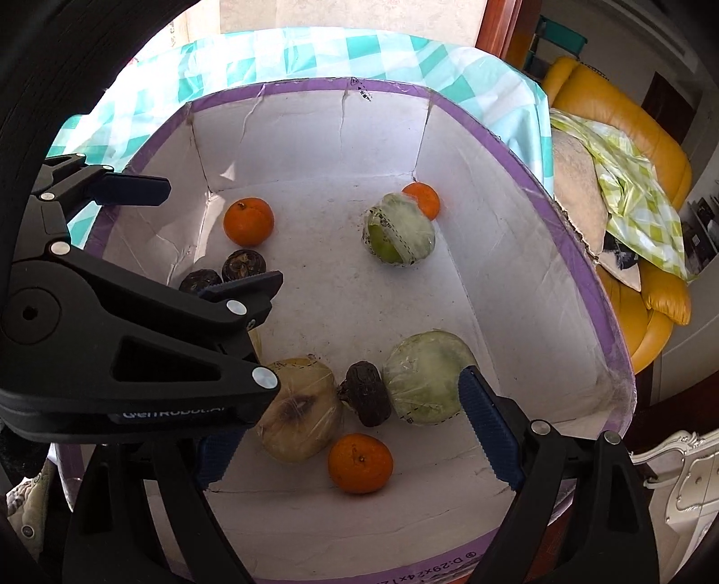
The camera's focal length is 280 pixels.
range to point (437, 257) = 24.6 centimeters
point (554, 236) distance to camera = 12.9 centimeters
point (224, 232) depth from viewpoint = 23.7 centimeters
